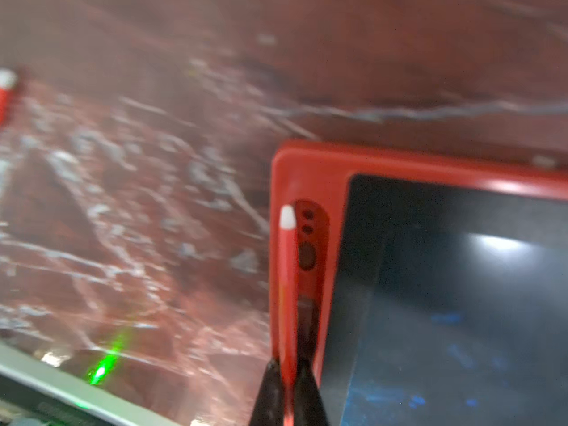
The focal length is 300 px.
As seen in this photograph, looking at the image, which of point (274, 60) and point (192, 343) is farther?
point (192, 343)

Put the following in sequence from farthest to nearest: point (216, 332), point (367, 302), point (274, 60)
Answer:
1. point (216, 332)
2. point (367, 302)
3. point (274, 60)

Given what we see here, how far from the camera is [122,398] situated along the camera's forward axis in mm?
164

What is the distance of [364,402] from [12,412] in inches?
8.42

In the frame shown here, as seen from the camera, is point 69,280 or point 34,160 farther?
point 69,280

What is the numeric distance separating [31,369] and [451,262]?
21.3 cm

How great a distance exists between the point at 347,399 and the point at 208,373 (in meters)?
0.056

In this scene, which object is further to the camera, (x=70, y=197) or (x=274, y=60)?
(x=70, y=197)

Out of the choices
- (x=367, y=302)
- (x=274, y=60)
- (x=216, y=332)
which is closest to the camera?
(x=274, y=60)

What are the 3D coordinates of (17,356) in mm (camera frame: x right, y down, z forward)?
(-144, 72, 166)

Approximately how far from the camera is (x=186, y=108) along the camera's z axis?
0.060 meters

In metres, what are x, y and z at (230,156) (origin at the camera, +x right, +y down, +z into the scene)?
(-0.011, -0.011, 0.063)

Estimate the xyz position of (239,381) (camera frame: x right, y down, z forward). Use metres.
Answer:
(-0.017, 0.060, 0.118)

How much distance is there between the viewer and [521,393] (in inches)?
3.15

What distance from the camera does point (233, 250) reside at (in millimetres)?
79

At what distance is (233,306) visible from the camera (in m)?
0.093

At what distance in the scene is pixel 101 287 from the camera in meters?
0.106

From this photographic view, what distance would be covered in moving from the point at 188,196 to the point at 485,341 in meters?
0.078

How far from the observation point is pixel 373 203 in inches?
2.26

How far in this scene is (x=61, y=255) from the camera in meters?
0.101

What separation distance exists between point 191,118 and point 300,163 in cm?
2.4

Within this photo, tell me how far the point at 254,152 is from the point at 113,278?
72 mm

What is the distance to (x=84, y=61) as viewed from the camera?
0.196 feet
